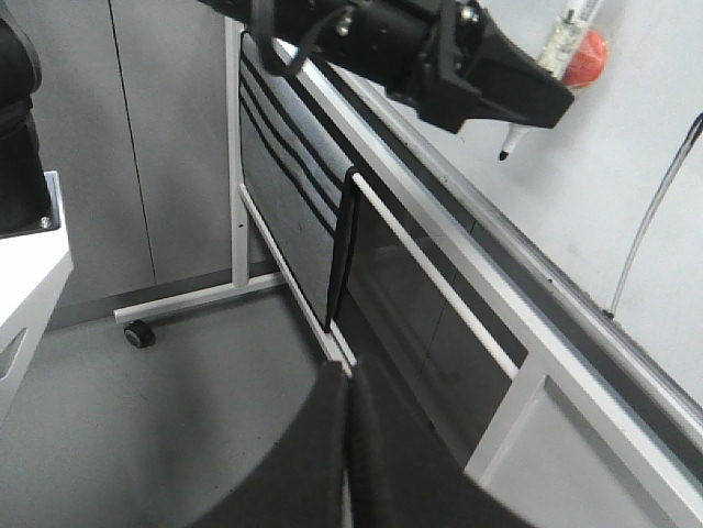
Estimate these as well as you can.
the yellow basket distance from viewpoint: yellow basket not found
castor visible: yes
